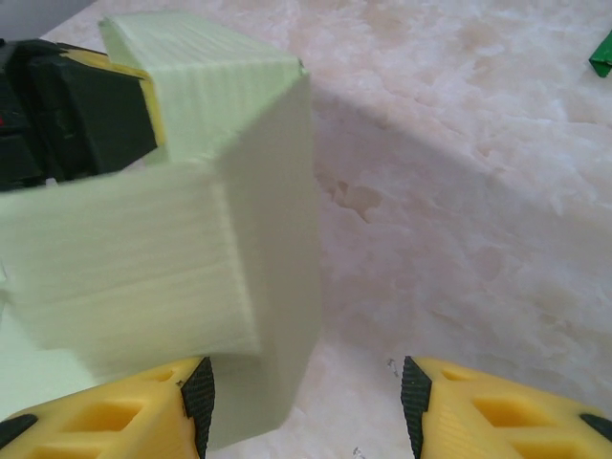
3D dist the surface at (431,214) to the surface at (557,258): 9 cm.
3D dist the surface at (344,72) to the surface at (181,414): 36 cm.
3D dist the surface at (547,193) to the surface at (462,130): 8 cm.
the surface at (344,72) compared to the surface at (547,193), nearer: The surface at (547,193).
depth reading for the surface at (181,414): 7 cm.
farther one between the surface at (462,130) and the surface at (557,258): The surface at (462,130).
lens-to-surface at (431,214) distance: 28 cm.
